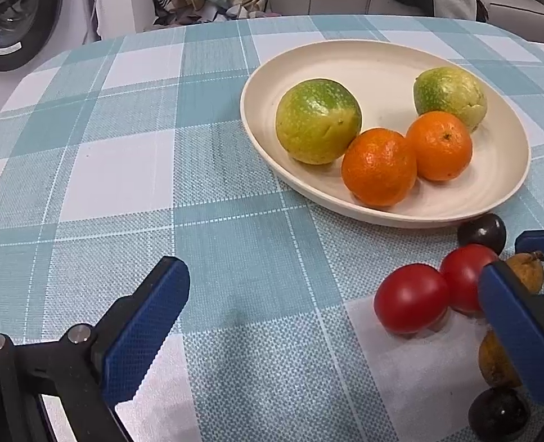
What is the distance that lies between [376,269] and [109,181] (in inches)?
6.53

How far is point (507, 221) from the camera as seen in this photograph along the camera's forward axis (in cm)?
17.5

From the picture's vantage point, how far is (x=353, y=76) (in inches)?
10.27

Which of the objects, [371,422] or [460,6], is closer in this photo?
[371,422]

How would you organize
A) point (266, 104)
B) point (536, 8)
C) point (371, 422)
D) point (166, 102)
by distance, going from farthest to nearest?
point (536, 8), point (166, 102), point (266, 104), point (371, 422)

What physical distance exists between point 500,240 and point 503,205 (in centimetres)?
5.1

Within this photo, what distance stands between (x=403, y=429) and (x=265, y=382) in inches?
2.35

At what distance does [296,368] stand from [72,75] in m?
0.34

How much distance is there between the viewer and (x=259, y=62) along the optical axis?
0.29 meters

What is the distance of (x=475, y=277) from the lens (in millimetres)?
129

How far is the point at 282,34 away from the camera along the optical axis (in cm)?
33.2

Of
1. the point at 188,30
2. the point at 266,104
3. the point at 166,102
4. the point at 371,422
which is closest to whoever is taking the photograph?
the point at 371,422

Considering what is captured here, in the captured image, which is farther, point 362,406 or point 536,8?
point 536,8

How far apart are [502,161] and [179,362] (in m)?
0.22

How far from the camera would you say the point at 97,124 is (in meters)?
0.24

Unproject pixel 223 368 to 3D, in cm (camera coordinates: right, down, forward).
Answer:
(-2.3, 6.3, 13.8)

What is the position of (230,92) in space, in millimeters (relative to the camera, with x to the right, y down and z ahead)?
(-35, -100, 261)

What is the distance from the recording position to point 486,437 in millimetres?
99

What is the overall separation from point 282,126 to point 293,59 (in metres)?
0.11

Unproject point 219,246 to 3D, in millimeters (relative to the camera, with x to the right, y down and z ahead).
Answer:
(-27, 13, 175)

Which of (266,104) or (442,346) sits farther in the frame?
(266,104)

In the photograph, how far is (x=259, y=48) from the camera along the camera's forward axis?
30.9cm

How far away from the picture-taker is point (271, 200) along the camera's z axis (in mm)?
194
